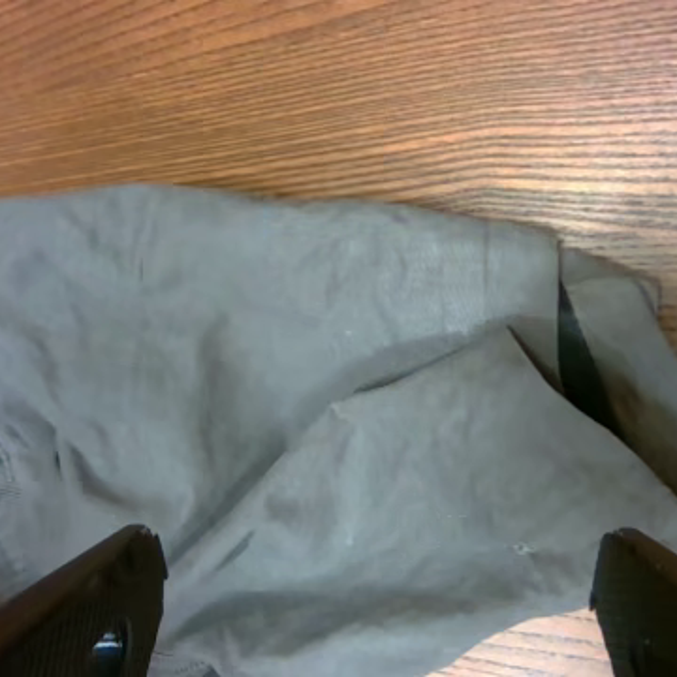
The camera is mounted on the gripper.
distance from fingertips to the grey cloth located at 298,382? Answer in metres. Round it. Answer: 0.21 m.
